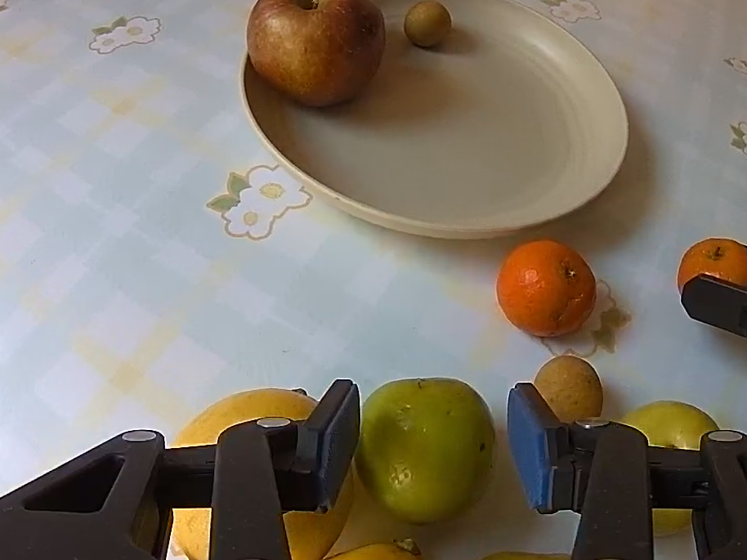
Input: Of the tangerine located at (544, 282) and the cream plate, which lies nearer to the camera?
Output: the tangerine
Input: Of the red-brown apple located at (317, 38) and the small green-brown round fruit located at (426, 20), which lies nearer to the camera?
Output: the red-brown apple
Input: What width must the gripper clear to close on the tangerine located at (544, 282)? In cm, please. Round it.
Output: approximately 4 centimetres
